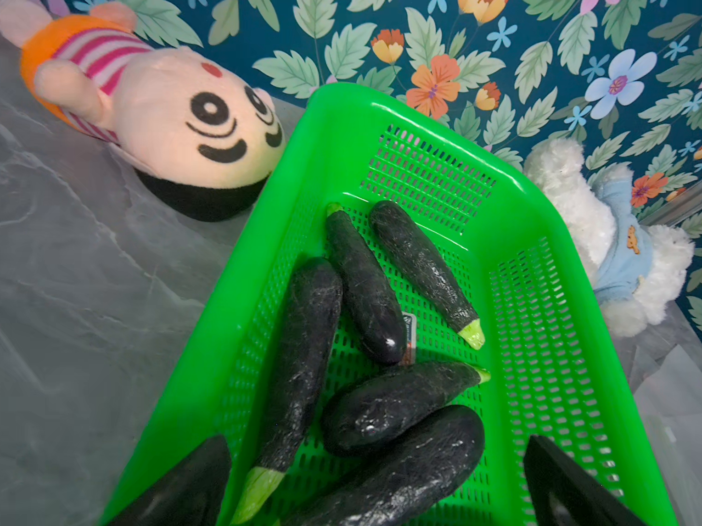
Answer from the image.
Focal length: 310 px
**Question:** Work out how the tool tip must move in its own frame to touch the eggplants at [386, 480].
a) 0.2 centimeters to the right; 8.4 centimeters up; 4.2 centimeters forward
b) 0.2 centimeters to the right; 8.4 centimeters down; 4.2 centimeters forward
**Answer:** b) 0.2 centimeters to the right; 8.4 centimeters down; 4.2 centimeters forward

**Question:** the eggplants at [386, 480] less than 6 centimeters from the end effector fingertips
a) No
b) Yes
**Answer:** a) No

